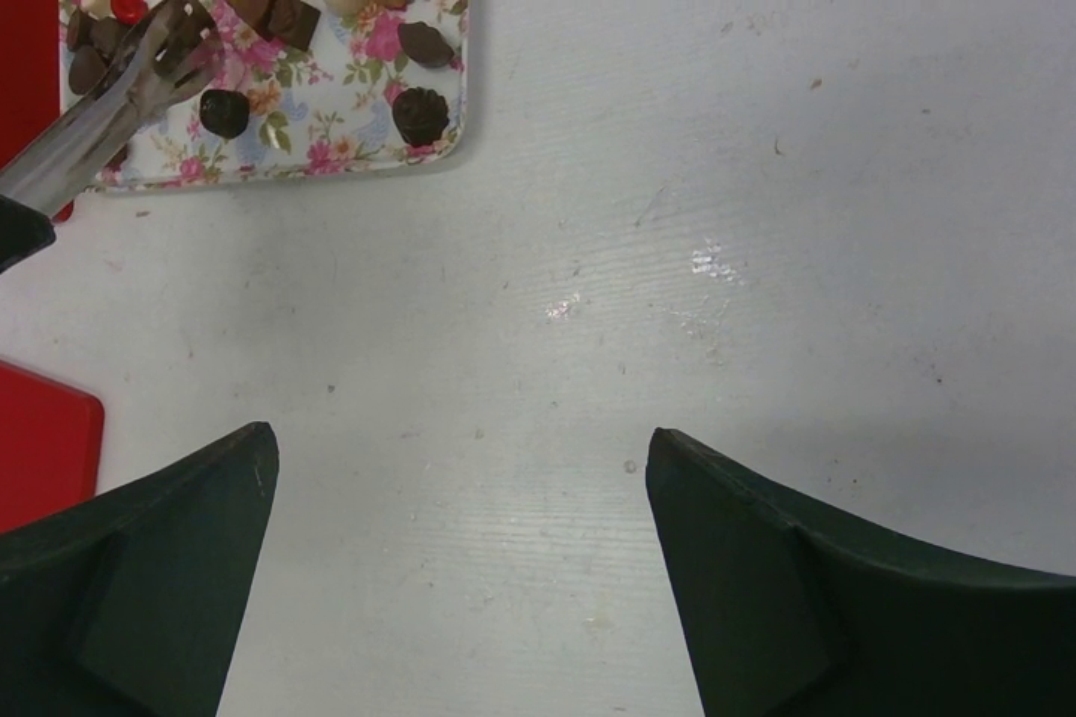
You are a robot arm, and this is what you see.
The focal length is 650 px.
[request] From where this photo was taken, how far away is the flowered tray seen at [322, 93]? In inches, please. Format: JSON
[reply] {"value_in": 14.3}
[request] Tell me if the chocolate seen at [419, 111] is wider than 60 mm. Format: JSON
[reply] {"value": false}
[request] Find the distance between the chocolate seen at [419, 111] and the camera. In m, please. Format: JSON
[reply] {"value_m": 0.328}
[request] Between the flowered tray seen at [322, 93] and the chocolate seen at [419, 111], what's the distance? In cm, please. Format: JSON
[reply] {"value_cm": 7.1}
